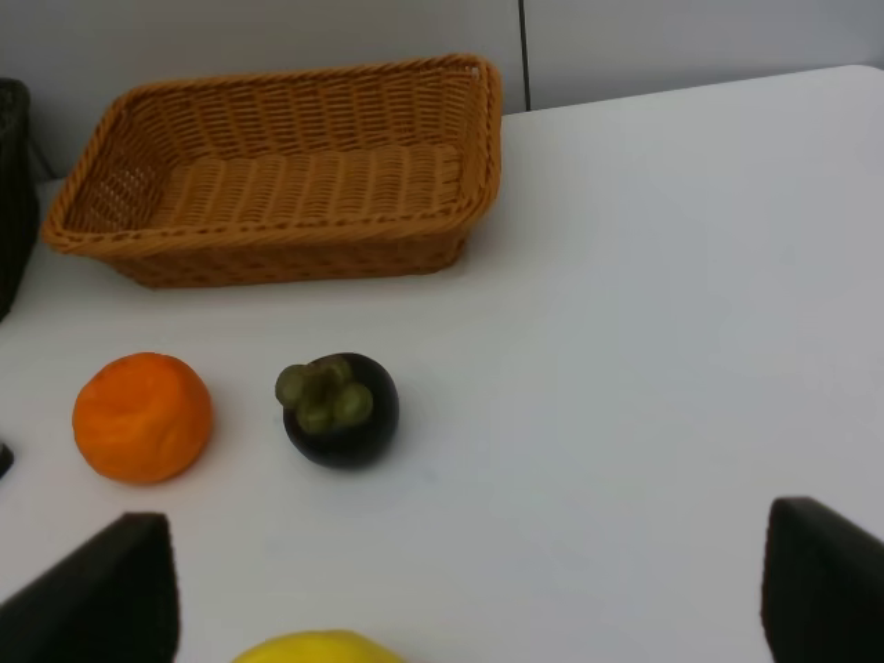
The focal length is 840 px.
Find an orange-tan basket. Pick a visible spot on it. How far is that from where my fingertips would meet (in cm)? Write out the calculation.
Where the fingertips would meet: pixel (462, 542), depth ≈ 12.0 cm
Orange-tan basket: pixel (354, 171), depth ≈ 65.5 cm
Ahead = object depth - fingertip depth = 65.5 - 12.0 = 53.5 cm
Right of the fingertips ≈ -7.3 cm
Down from the fingertips ≈ -15.5 cm
Total distance = √(ahead² + right² + down²) = √(53.5² + (-7.3)² + (-15.5)²) = 56.2 cm
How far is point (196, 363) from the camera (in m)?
0.528
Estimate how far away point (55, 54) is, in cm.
68.2
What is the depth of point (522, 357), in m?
0.495
